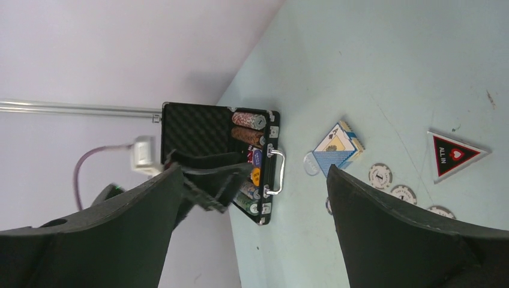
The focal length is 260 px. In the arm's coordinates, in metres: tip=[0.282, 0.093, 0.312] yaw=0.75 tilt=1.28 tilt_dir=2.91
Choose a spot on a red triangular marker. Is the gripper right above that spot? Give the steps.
Red triangular marker: at (457, 154)
Spot straight below the gripper: (485, 162)
Offset right in the image: about -0.027 m
Offset up in the image: about 0.009 m
Image right, in the arm's axes = (cos(yaw), sin(yaw)) = (cos(0.75), sin(0.75)) = (0.732, 0.682)
Image up, in the arm's axes = (-sin(yaw), cos(yaw)) = (-0.682, 0.732)
Move = offset right * image right + offset up * image up = -0.027 * (0.732, 0.682) + 0.009 * (-0.682, 0.732) = (-0.026, -0.012) m
Goal = tip + move = (0.282, 0.093) + (-0.026, -0.012) = (0.256, 0.081) m
Distance to move = sqrt((-0.026)^2 + (-0.012)^2) = 0.029 m
Lined up (within 0.02 m)? 0.029 >= 0.02, so no
